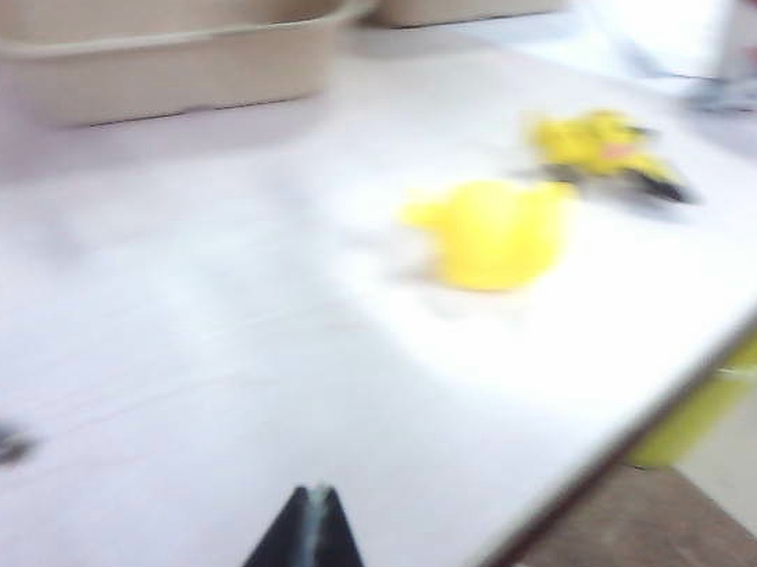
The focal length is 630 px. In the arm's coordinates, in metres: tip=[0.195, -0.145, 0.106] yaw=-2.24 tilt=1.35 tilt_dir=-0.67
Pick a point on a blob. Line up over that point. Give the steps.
Blob: at (493, 234)
Where the gripper would land: below the picture
Offset right in the picture ≈ 0.051 m
Offset up in the picture ≈ 0.129 m
Picture right, in the arm's axes = (cos(yaw), sin(yaw)) = (cos(-2.24), sin(-2.24)) = (-0.620, -0.784)
Picture up, in the arm's axes = (-sin(yaw), cos(yaw)) = (0.784, -0.620)
Move = offset right × picture right + offset up × picture up = 0.051 × (-0.620, -0.784) + 0.129 × (0.784, -0.620) = (0.070, -0.120) m
New position = tip + move = (0.195, -0.145) + (0.070, -0.120) = (0.265, -0.265) m
Distance to move = √(0.070² + (-0.120)²) = 0.139 m
Already lined up (within 0.02 m)? 0.139 ≥ 0.02, so no
